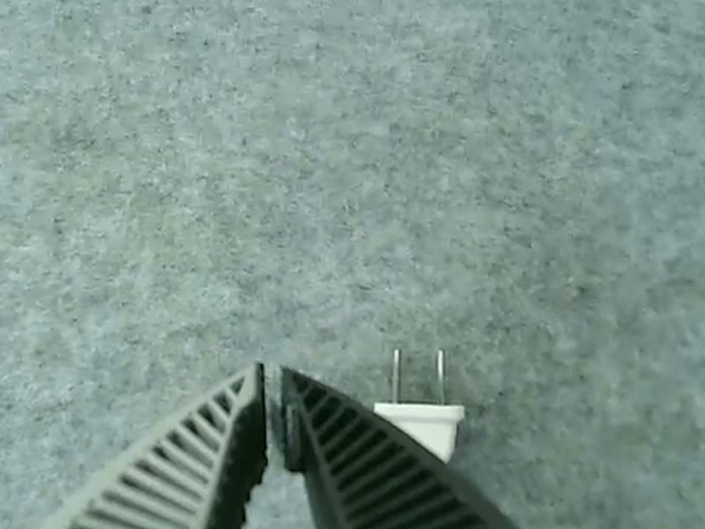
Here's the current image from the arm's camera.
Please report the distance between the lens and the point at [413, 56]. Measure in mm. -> 231 mm
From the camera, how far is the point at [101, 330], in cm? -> 18.9 cm
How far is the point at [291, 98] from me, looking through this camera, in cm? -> 22.2 cm
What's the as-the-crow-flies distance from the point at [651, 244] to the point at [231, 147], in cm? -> 13.2 cm
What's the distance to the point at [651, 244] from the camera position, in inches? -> 8.1 in
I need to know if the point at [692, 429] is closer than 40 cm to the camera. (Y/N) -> Y
